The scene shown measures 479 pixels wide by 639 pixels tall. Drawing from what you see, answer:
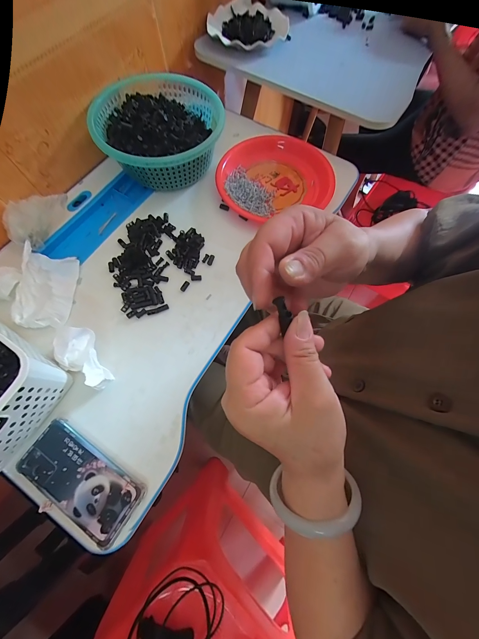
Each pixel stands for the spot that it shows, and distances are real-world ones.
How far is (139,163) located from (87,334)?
0.306 metres

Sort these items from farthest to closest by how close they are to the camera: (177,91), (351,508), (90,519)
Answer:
1. (177,91)
2. (90,519)
3. (351,508)

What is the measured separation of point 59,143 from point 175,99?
0.267m

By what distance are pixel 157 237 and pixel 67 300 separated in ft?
0.633

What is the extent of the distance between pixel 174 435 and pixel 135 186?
1.650 feet

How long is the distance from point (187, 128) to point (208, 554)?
2.761 feet

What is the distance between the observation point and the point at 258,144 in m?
0.562

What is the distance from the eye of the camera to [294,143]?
55.2 centimetres

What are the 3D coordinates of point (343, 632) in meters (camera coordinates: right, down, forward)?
(0.078, 0.235, 0.187)

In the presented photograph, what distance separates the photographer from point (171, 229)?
483mm

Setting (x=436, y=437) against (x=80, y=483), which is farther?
(x=80, y=483)

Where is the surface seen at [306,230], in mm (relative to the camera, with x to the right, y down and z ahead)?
(47, -62, 174)

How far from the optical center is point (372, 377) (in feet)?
0.808

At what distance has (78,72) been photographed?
457mm

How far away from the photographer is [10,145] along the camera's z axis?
1.382ft

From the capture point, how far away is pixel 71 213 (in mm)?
508

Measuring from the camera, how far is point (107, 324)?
414 mm

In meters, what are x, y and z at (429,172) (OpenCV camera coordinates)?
(0.613, -0.474, 0.805)

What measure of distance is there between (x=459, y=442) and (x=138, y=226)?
536 mm

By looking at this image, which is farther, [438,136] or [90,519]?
[438,136]

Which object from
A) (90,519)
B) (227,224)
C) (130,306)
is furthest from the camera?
(227,224)

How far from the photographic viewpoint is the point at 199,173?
20.09 inches

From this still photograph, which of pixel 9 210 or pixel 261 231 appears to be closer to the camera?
pixel 261 231
